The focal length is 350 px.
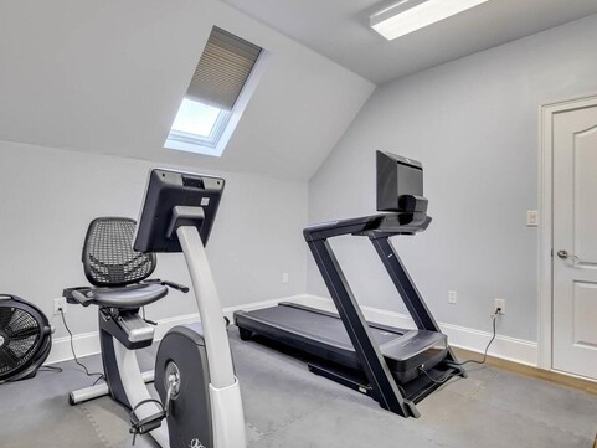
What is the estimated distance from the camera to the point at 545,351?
2.51 metres

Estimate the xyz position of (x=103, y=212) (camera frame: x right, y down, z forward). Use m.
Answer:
(-1.61, -0.08, 3.02)

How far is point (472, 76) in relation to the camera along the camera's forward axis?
3.01m

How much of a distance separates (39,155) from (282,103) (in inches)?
80.0

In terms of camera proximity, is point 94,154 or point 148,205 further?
point 94,154

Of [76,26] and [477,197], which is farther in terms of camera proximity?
[477,197]

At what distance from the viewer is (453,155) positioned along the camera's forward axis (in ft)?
10.2

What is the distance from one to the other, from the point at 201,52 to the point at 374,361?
258cm

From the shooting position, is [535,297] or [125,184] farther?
[125,184]

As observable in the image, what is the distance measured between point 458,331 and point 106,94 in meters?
3.46

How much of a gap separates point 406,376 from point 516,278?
1356mm

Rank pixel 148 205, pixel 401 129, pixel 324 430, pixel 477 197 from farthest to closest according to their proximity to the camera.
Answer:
pixel 401 129 → pixel 477 197 → pixel 324 430 → pixel 148 205

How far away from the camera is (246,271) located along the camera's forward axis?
12.9ft

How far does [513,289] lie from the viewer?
8.86 ft

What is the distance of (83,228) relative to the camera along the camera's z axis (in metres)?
2.92

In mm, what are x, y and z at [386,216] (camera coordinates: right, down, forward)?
(519, -40, 2011)

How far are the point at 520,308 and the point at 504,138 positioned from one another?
1383 millimetres

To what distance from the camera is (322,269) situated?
227 centimetres

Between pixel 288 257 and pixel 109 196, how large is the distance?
6.72ft

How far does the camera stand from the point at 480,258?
9.51 feet

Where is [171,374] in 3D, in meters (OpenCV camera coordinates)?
(-0.52, 0.63, 1.46)

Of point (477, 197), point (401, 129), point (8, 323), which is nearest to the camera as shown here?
point (8, 323)

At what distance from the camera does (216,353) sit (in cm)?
125
